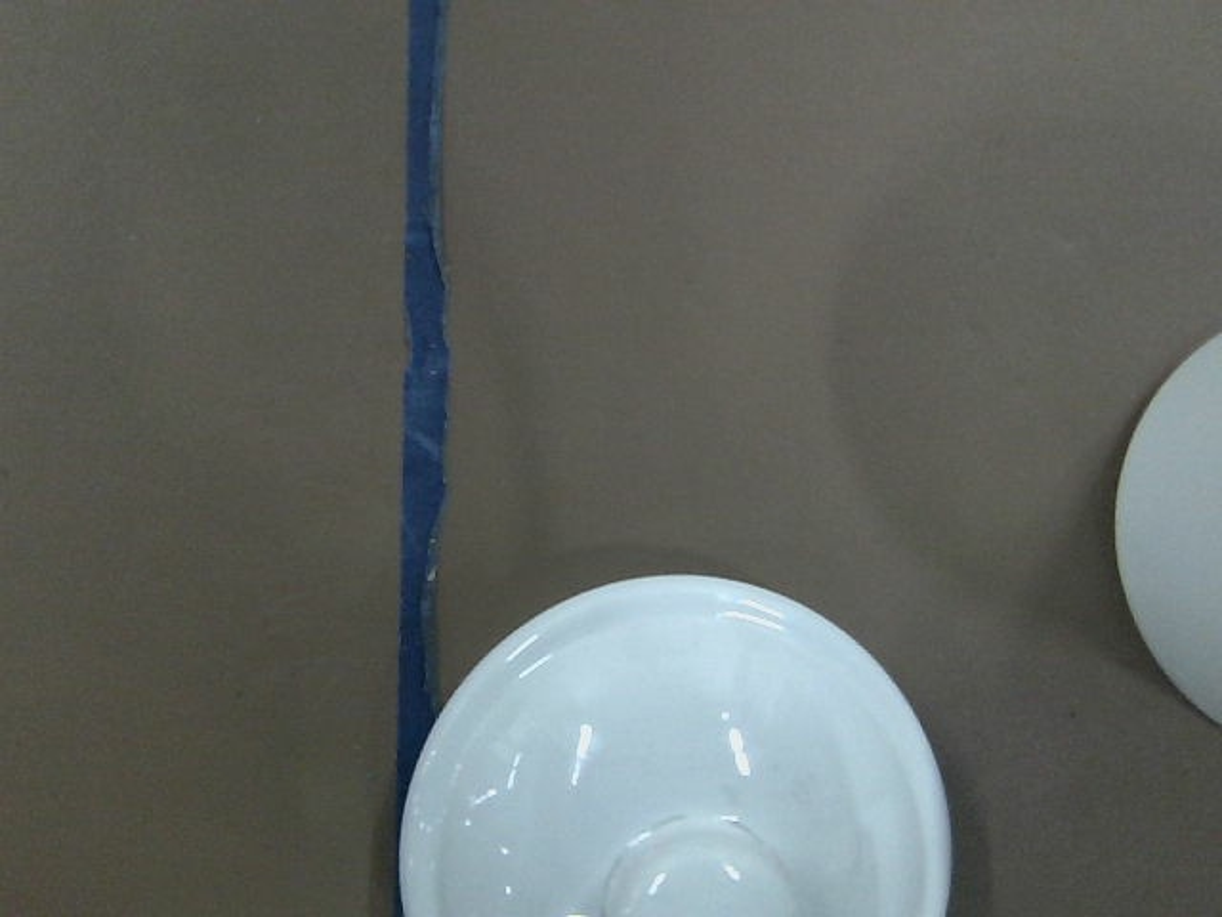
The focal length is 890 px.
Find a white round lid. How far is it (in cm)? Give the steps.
Location: (676, 746)
Edges: (426, 746), (928, 746)
Size in the image = 928 - 426 = 502 px
Physical size ≈ 9.6 cm
Distance = focal length * physical size / size in the image = 890 * 9.6 / 502 = 17.0 cm
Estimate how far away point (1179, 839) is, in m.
0.192
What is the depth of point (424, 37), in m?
0.192
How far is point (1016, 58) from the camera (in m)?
0.198
